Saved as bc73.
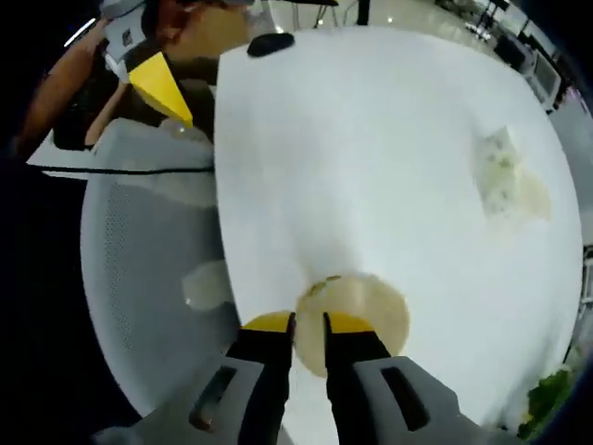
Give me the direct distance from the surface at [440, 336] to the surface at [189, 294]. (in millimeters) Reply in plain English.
The real-world distance between the surface at [440, 336] and the surface at [189, 294] is approximately 343 millimeters.

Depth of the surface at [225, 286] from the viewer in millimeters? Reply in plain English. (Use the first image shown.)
The surface at [225, 286] lies at roughly 262 millimeters from the camera.

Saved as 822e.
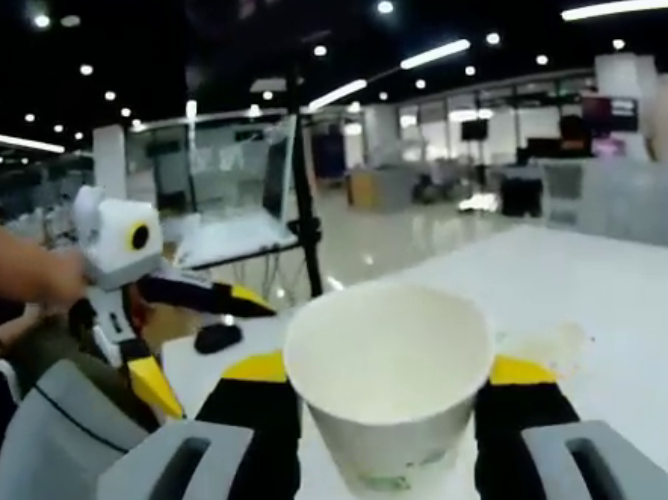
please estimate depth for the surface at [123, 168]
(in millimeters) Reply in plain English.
Relative to the camera, the surface at [123, 168] sits at a depth of 5924 millimeters.

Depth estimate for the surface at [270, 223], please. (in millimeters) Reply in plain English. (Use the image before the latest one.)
The range from the camera to the surface at [270, 223] is 233 millimeters.

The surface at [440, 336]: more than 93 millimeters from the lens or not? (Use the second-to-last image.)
yes

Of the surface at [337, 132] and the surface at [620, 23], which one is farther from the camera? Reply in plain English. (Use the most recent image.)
Between the surface at [620, 23] and the surface at [337, 132], the one lying at greater depth is the surface at [337, 132].

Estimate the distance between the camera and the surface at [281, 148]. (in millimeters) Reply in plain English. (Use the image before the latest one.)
Seen from the camera, the surface at [281, 148] lies at a depth of 244 millimeters.

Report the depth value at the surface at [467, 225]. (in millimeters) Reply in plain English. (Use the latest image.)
Relative to the camera, the surface at [467, 225] sits at a depth of 4160 millimeters.

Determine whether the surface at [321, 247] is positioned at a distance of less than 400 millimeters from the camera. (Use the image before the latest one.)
yes

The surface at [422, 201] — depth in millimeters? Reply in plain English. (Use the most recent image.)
The camera is separated from the surface at [422, 201] by 5812 millimeters.

